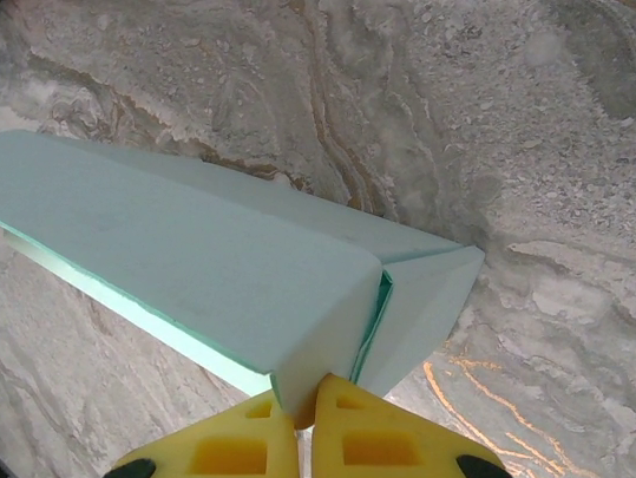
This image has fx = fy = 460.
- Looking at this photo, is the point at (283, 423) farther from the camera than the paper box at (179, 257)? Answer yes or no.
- no
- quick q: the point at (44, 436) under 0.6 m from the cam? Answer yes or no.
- yes
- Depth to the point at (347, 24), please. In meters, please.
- 0.208 m
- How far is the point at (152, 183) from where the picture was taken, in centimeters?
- 13.0 cm
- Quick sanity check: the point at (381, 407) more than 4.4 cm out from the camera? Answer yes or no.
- yes
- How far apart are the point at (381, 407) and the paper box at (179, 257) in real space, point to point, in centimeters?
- 5.3 cm
